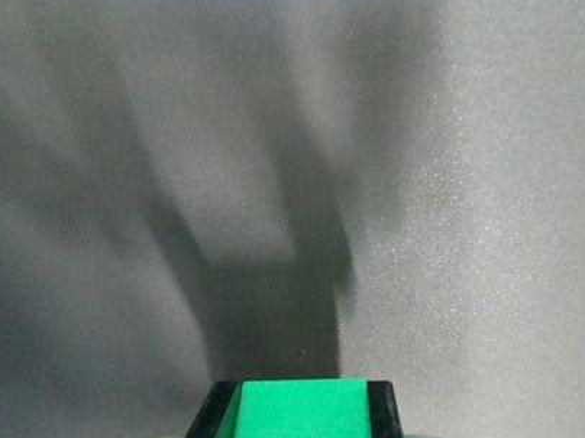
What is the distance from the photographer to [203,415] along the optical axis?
142 mm

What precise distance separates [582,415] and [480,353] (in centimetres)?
5.0

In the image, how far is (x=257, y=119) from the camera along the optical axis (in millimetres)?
146

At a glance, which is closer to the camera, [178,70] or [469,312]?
[178,70]

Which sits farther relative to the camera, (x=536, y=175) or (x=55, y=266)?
(x=55, y=266)

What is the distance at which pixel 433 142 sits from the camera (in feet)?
0.477

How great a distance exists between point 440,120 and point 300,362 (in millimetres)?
91

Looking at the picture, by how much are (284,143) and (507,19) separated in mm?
63

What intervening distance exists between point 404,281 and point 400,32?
7.2cm

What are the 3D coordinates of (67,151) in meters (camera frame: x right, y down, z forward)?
(-0.059, -0.018, 0.154)

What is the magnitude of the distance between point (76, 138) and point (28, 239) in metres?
0.037

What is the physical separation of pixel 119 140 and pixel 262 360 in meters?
0.083

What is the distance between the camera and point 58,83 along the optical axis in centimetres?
14.5

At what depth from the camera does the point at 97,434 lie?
8.15 inches

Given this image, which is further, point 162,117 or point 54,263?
point 54,263

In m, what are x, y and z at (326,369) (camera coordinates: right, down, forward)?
(0.011, 0.050, 0.186)

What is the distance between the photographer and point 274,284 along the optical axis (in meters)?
0.170

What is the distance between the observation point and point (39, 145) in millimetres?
153

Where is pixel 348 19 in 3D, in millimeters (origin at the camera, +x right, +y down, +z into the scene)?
(13, -47, 132)

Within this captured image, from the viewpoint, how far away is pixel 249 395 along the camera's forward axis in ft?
0.482

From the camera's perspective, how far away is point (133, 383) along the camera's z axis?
0.194 m
